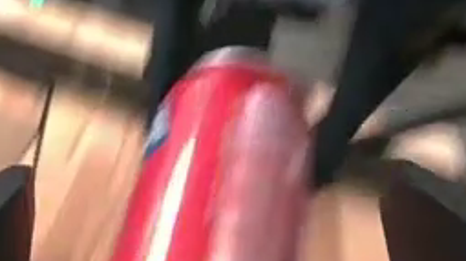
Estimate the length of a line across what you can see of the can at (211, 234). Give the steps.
Physical span ~ 5.6 cm
Opposite edges: (125, 221), (299, 248)
Span in the image = sqrt((299 - 125)**2 + (248 - 221)**2) = 176 px
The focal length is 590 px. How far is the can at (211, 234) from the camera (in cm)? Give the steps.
Distance from the camera = focal length * physical span / span in the image = 590 * 5.6 / 176 = 18.8 cm
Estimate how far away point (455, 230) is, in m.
0.081
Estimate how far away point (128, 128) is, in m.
0.715
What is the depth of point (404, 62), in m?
0.226
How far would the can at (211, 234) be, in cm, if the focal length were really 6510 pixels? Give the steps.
Distance from the camera = focal length * physical span / span in the image = 6510 * 5.6 / 176 = 207.1 cm
